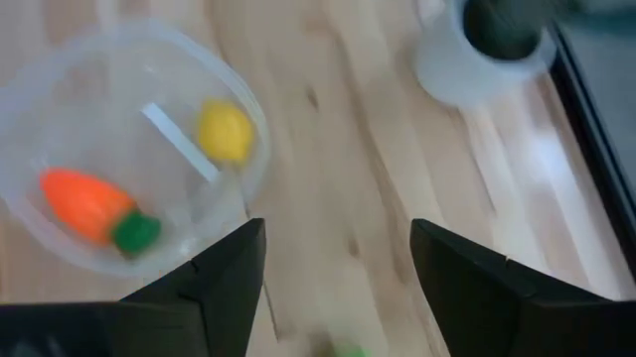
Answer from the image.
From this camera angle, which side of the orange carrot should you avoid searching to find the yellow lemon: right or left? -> Left.
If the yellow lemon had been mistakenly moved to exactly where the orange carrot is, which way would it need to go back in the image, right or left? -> Right.
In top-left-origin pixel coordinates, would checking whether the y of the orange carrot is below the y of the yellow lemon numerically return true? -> No.
